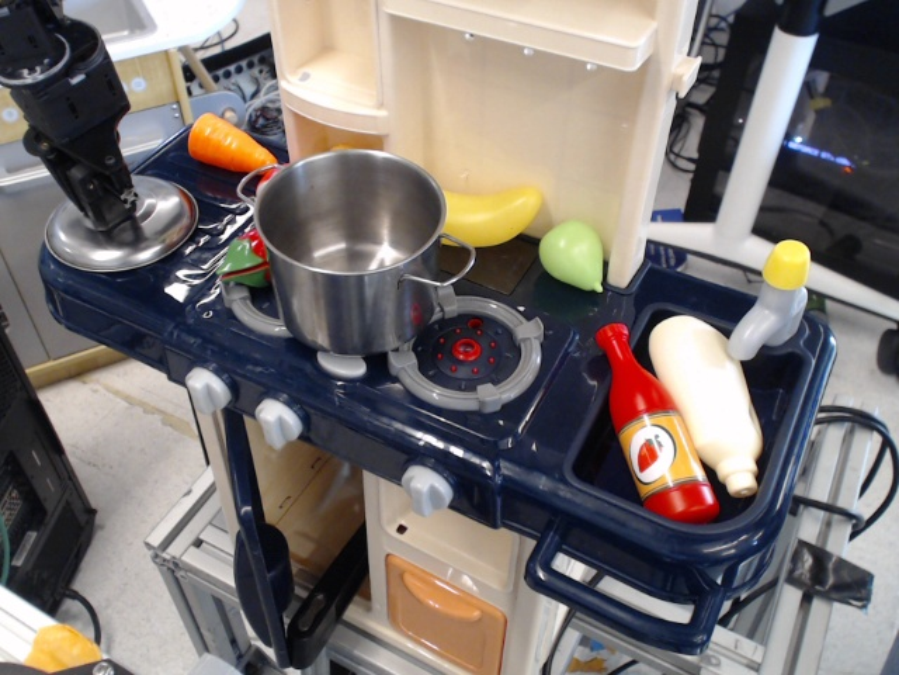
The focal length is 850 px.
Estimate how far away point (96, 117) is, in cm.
47.2
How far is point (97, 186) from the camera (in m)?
0.479
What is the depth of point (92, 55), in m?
0.450
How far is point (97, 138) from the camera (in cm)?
46.8
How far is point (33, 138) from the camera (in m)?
0.492
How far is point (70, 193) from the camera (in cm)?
52.5
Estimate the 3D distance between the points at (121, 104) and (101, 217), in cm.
6.6
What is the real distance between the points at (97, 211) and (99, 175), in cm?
2.5
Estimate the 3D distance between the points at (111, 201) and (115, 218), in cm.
1.3
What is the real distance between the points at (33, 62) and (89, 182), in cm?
6.8
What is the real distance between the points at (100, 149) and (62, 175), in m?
0.066
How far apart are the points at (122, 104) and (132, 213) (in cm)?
6.9
